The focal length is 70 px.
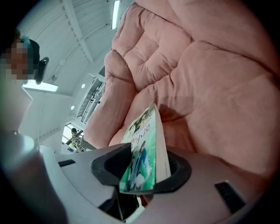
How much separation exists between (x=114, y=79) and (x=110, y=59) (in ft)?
0.613

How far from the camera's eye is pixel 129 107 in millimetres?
324

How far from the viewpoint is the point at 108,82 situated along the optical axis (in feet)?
1.242

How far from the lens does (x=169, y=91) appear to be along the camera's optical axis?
0.646 ft

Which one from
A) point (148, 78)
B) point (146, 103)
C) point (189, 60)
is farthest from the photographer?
point (148, 78)

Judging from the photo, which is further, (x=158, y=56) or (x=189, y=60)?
(x=158, y=56)

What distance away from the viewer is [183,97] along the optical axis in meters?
0.146

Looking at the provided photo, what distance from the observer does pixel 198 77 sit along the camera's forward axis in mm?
106

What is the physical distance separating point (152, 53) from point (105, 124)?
1.305 ft

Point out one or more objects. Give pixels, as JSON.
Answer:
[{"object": "book", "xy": [142, 131]}, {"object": "seat cushion", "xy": [210, 74]}]

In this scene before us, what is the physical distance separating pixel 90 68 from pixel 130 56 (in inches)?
141.61

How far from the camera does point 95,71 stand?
2.476 m

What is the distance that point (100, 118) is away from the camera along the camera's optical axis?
25.9cm

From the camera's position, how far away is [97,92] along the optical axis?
2.330 metres

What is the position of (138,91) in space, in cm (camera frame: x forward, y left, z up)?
(37.4, 1.5, 11.3)

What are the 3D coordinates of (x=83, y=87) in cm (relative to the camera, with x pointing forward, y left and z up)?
(264.8, 293.0, 120.2)

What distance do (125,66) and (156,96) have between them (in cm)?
31.6

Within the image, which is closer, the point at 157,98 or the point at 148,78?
the point at 157,98
